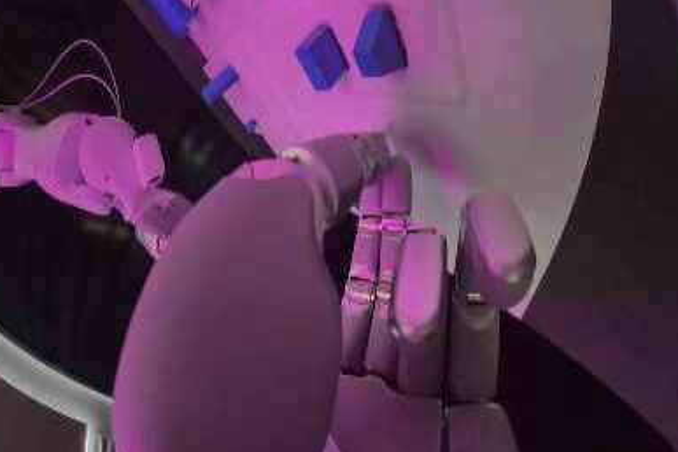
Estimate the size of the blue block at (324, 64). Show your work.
Real span ≈ 2.2 cm
Endpoints: (310, 34), (333, 81)
Span in the image = √((333 - 310)² + (81 - 34)²) = 52 px
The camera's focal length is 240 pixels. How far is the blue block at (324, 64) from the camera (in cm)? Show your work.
Depth = focal length · real span / span in the image = 240 · 2.2 / 52 = 10.2 cm
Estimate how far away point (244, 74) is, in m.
0.219
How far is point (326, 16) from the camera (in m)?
0.095
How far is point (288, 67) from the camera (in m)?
0.158
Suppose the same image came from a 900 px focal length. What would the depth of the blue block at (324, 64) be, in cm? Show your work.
Depth = focal length · real span / span in the image = 900 · 2.2 / 52 = 38.1 cm
